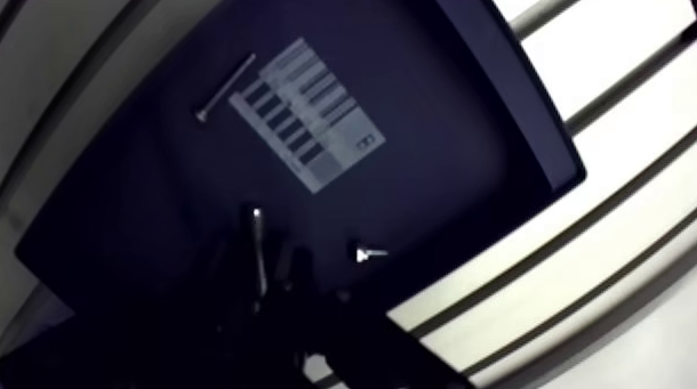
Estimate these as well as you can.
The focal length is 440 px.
In terms of distance to the camera, between the surface at (689, 154) and the surface at (648, 49) the larger belongs to the surface at (689, 154).
